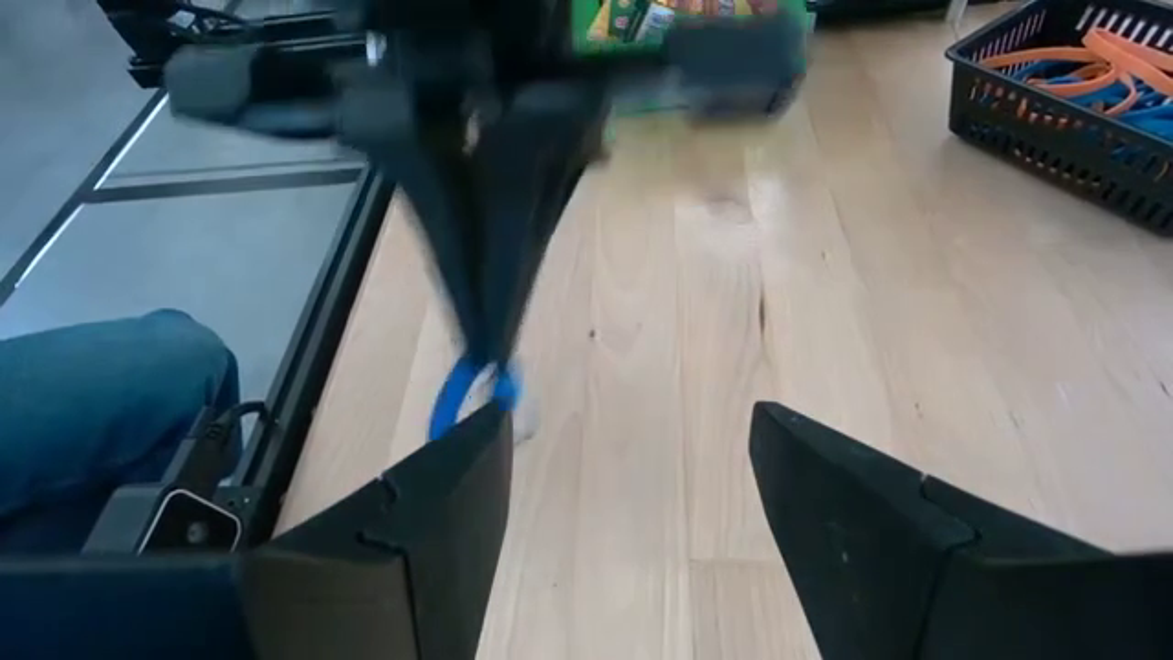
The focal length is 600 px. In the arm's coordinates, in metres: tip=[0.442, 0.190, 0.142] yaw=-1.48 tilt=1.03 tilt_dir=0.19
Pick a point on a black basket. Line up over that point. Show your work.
Black basket: at (1106, 158)
Spot straight below the gripper: (675, 619)
Gap right in the picture ≈ 0.234 m
Gap up in the picture ≈ 0.198 m
Picture right, in the arm's axes = (cos(yaw), sin(yaw)) = (cos(-1.48), sin(-1.48)) = (0.091, -0.996)
Picture up, in the arm's axes = (-sin(yaw), cos(yaw)) = (0.996, 0.091)
Move = gap right × picture right + gap up × picture up = 0.234 × (0.091, -0.996) + 0.198 × (0.996, 0.091) = (0.219, -0.215) m
Goal = tip + move = (0.442, 0.190) + (0.219, -0.215) = (0.661, -0.025) m
Length of the move = √(0.219² + (-0.215)²) = 0.307 m
Lined up already (within 0.02 m)? 0.307 ≥ 0.02, so no
